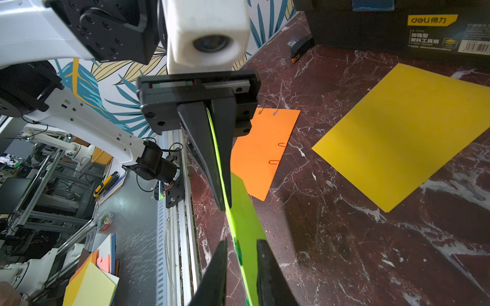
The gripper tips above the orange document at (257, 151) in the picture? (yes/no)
No.
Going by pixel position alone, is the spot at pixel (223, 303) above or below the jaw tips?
Below.
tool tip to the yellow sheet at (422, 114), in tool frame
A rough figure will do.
28 cm to the right, 2 cm up, 20 cm forward.
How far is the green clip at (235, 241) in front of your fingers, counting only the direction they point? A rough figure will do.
1 cm.
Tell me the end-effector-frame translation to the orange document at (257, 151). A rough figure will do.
4 cm to the right, 10 cm down, 31 cm forward.
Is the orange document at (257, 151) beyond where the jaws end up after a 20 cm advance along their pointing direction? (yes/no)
Yes.
